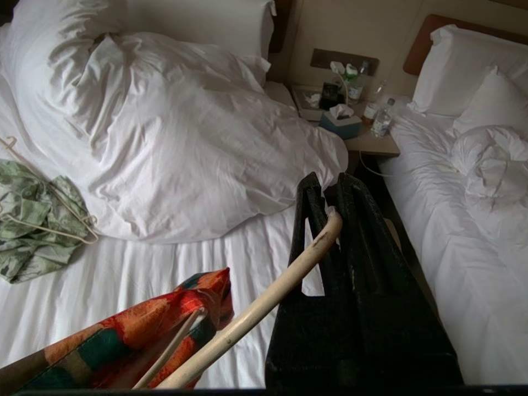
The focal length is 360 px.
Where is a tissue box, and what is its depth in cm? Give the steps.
Pixel: (345, 127)
Edges: (319, 122), (360, 129)
Apparent span = sqrt((360 - 319)^2 + (129 - 122)^2) = 42 px
True span ≈ 18.7 cm
Distance = focal length * true span / apparent span = 360 * 18.7 / 42 = 160.3 cm
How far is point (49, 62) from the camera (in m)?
0.784
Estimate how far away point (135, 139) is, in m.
0.839
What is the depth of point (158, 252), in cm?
91.7
